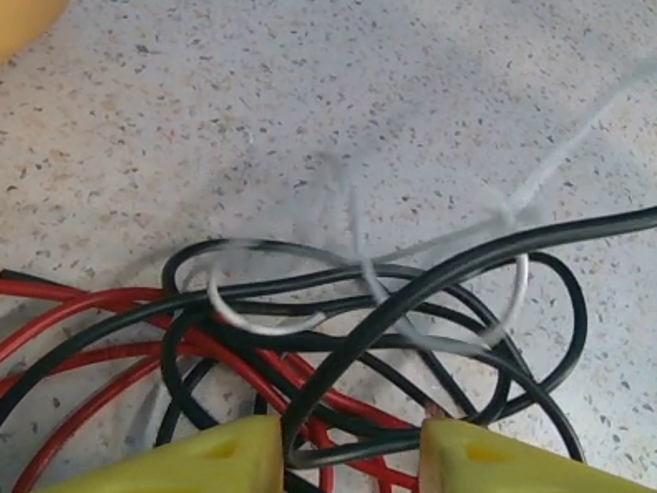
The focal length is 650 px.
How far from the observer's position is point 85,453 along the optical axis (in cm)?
14.6

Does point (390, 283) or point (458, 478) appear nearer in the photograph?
point (458, 478)

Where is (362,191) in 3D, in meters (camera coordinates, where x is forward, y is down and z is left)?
(0.214, -0.018, -0.011)

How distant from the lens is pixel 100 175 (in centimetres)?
18.1

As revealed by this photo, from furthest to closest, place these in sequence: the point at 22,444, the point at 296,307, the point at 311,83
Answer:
1. the point at 311,83
2. the point at 296,307
3. the point at 22,444

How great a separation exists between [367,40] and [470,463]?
208 mm

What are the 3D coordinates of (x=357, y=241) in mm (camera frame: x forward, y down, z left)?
(200, -2, -9)

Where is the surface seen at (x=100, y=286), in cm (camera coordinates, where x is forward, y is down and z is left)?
(16.6, 1.0, 5.8)

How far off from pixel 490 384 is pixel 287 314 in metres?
0.07

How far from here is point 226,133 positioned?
0.673 feet

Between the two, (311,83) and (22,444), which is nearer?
(22,444)

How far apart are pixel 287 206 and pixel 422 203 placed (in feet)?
0.16

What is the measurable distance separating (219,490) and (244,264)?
11.6 cm

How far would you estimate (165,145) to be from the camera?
0.19 meters

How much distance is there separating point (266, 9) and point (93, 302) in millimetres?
141

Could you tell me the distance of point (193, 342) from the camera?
0.516 feet

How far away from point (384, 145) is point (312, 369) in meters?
0.09

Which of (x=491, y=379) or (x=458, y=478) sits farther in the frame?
(x=491, y=379)

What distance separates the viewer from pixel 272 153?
20.8 cm

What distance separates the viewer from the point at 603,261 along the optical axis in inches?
9.54

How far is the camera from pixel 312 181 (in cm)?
20.9

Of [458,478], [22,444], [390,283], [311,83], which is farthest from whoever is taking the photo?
[311,83]

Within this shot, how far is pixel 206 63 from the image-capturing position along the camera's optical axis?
0.22m
